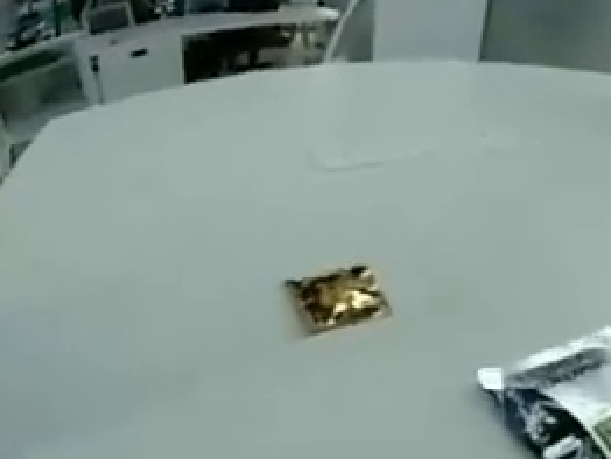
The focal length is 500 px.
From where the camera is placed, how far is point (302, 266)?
388mm

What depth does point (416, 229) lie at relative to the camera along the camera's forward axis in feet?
1.395

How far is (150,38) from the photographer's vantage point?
215.1 centimetres

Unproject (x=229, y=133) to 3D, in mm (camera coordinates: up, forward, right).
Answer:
(137, 691, -110)

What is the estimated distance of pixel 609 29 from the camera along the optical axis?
245.1 cm

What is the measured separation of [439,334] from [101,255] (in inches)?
12.41

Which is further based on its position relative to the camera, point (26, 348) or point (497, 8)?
point (497, 8)

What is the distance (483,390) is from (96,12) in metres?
4.147

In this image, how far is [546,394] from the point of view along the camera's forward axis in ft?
0.815

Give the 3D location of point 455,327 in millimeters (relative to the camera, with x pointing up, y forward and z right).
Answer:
(-64, 311, 99)

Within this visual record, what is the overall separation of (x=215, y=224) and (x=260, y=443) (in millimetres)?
250

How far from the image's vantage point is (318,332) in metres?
0.319

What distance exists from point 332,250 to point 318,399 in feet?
0.512

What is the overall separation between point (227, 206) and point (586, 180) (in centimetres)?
40.5

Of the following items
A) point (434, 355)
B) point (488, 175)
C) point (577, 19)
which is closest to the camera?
point (434, 355)

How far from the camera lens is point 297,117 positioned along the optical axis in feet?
2.394

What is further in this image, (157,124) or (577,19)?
(577,19)

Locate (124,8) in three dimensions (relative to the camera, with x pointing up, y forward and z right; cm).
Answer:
(179.9, 348.3, -151.3)

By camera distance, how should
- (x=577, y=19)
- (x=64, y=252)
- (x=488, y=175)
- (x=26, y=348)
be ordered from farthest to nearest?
(x=577, y=19) → (x=488, y=175) → (x=64, y=252) → (x=26, y=348)

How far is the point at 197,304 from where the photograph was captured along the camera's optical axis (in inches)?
14.12

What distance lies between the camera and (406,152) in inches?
23.07

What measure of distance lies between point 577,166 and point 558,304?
0.313 meters
